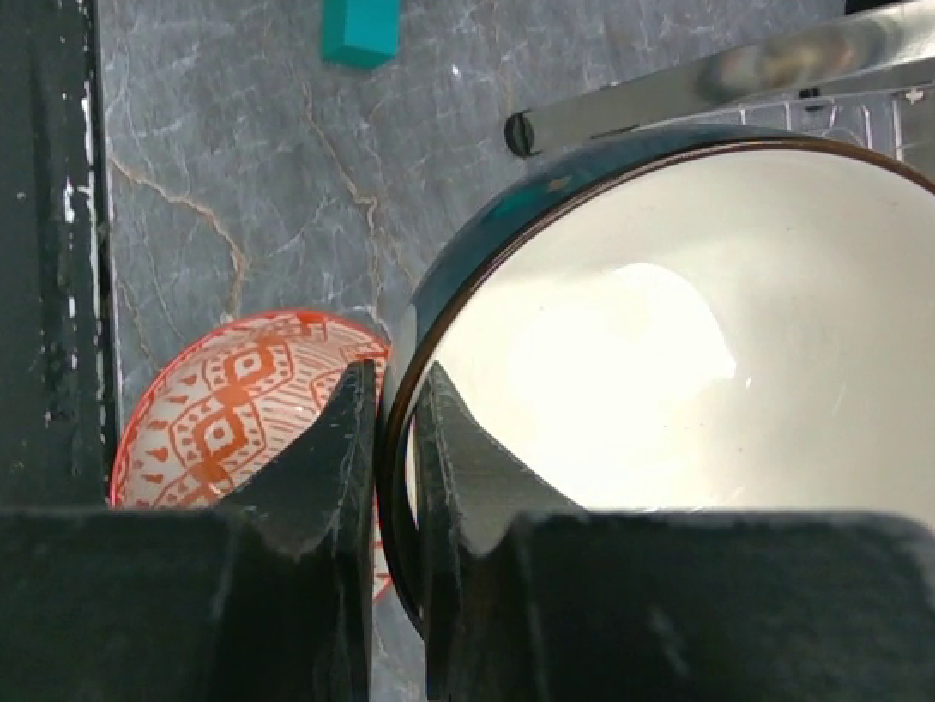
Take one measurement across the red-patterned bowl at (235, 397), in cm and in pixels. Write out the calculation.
True size ~ 9.4 cm
Edges: (110, 497), (341, 319)
Apparent size = sqrt((341 - 110)**2 + (497 - 319)**2) = 292 px
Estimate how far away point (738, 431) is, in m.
0.16
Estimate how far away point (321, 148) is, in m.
0.32
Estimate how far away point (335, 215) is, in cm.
32.3
